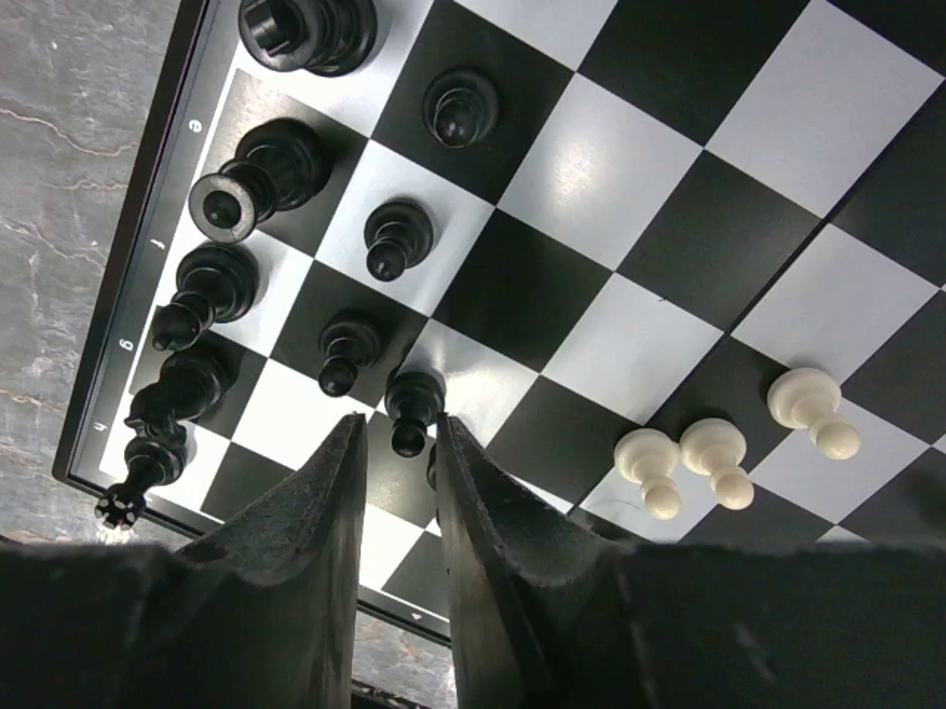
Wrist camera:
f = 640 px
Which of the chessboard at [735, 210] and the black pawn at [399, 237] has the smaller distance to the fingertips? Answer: The black pawn, it's closer.
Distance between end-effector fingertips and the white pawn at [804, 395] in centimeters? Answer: I'd put it at 9.6 cm.
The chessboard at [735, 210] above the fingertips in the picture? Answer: Yes.
